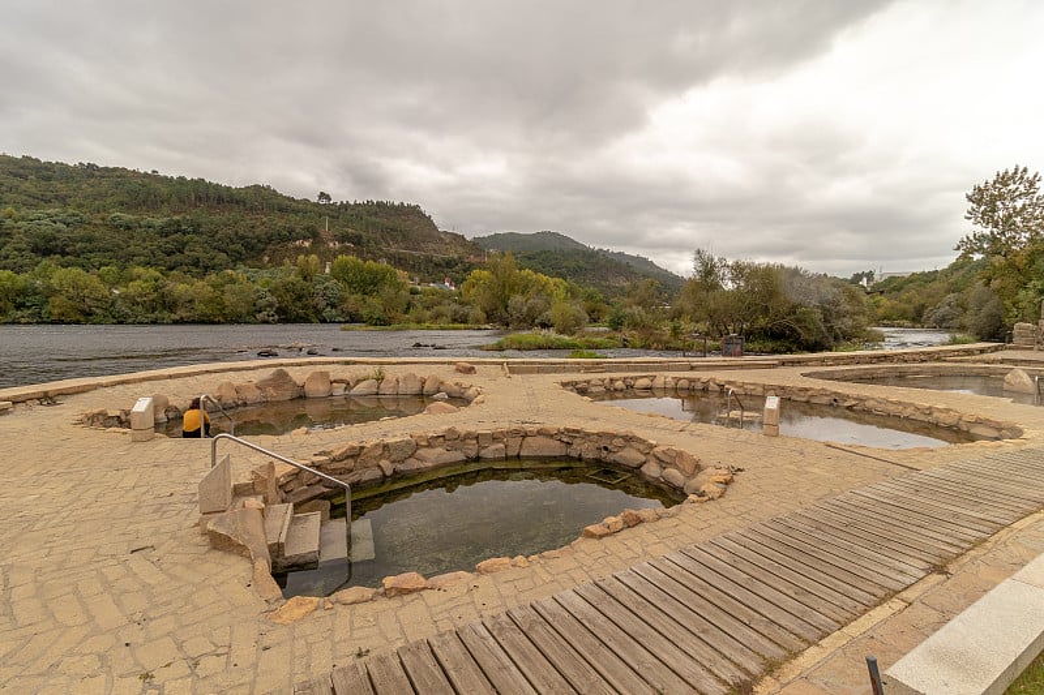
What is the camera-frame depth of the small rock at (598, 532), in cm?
420.3
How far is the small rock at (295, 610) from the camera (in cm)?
302.0
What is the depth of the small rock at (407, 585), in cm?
332.4
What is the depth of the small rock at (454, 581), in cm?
347.1
